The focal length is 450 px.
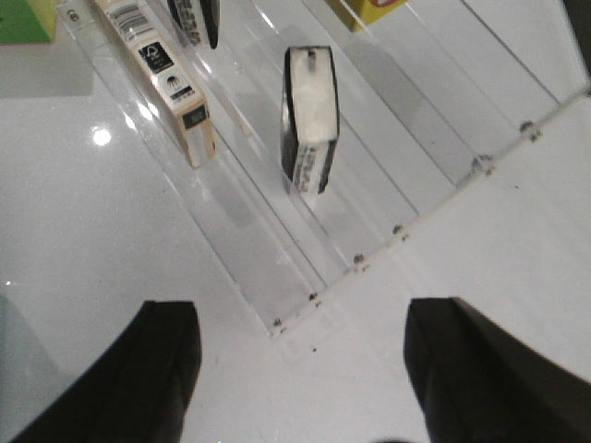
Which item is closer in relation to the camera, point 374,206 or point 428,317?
point 428,317

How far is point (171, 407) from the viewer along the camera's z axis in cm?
8.8

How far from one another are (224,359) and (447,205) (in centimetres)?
21.9

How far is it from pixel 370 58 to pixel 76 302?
0.32 metres

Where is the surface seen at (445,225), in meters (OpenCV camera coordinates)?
(0.127, 0.012, 0.379)

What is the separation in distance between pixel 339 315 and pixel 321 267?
0.04 metres

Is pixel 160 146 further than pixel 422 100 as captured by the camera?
No

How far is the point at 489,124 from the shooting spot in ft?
1.35

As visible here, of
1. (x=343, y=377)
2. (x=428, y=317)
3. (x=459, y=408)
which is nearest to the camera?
(x=459, y=408)

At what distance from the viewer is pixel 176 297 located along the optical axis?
34.3 centimetres

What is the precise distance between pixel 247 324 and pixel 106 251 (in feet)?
0.40

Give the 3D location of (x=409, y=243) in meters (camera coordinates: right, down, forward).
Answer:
(0.096, 0.026, 0.372)

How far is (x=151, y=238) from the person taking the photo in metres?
0.35

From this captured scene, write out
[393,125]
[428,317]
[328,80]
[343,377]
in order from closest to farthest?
1. [428,317]
2. [328,80]
3. [343,377]
4. [393,125]

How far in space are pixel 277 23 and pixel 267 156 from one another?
13.6 centimetres

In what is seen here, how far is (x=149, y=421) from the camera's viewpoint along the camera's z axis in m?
0.07

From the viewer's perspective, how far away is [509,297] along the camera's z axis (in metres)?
0.36

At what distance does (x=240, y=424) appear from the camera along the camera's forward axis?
320 mm

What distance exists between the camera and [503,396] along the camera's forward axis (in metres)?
0.08

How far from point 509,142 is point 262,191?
0.23m

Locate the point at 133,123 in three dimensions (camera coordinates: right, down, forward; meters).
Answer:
(-0.132, -0.073, 0.380)

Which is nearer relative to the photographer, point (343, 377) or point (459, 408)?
point (459, 408)

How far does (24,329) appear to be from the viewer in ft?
1.07
